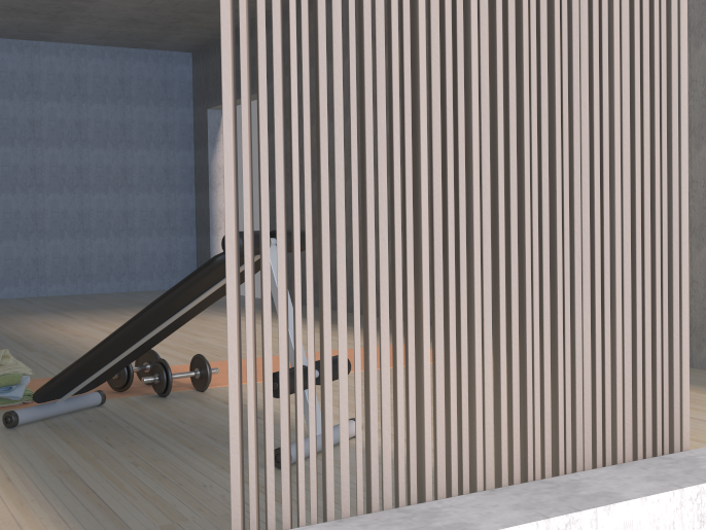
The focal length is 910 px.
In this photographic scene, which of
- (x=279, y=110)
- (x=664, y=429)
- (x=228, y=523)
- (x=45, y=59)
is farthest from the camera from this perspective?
(x=45, y=59)

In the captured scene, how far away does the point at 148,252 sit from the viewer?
411 inches

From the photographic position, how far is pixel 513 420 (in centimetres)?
182

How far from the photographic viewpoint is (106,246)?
10.2 metres

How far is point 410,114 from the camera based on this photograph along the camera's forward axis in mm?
1662

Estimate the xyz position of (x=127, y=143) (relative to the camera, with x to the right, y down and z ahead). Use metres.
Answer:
(-2.56, -1.38, 10.26)

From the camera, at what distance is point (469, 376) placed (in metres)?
1.79

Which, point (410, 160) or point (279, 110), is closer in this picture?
point (279, 110)

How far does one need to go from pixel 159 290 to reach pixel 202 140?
1.80 m

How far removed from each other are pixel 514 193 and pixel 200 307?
188cm

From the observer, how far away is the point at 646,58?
77.3 inches

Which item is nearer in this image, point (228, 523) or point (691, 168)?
point (228, 523)

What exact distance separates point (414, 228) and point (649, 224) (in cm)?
58

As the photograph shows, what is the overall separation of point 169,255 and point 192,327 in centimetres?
399

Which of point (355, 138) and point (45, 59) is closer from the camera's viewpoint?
point (355, 138)

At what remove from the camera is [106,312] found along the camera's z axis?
26.2 ft

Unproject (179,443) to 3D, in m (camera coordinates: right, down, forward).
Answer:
(-0.61, 0.63, 3.23)

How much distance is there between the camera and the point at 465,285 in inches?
68.4

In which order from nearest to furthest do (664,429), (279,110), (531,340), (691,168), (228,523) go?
(279,110) < (531,340) < (664,429) < (228,523) < (691,168)

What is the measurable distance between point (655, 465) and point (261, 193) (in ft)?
3.35

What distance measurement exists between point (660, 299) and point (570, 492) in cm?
51

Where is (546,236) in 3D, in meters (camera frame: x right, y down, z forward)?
(0.39, -0.06, 1.84)

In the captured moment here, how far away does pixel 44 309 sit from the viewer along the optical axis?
836 centimetres
